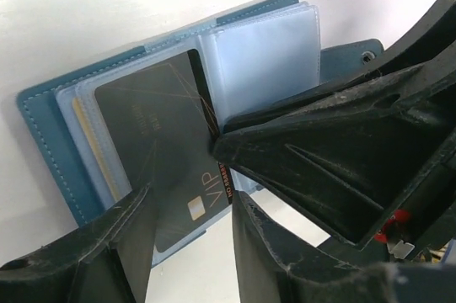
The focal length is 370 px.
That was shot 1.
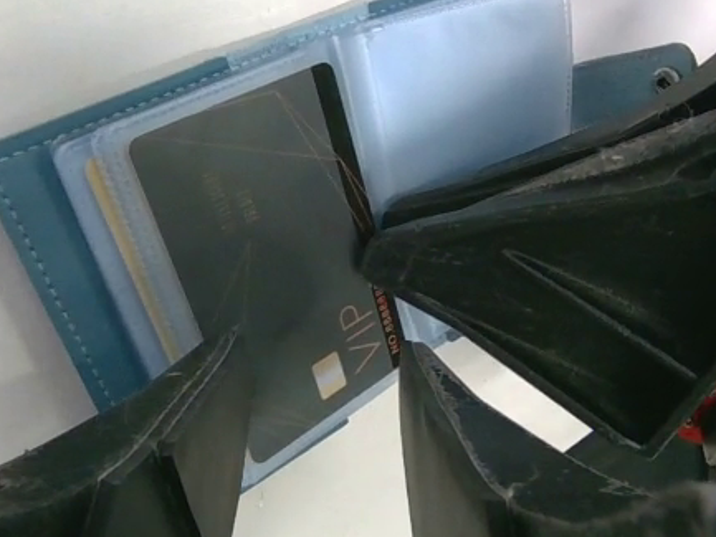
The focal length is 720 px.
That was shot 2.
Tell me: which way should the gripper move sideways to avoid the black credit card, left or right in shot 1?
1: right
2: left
1: right

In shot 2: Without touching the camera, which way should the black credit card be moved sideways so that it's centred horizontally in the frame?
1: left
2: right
2: right

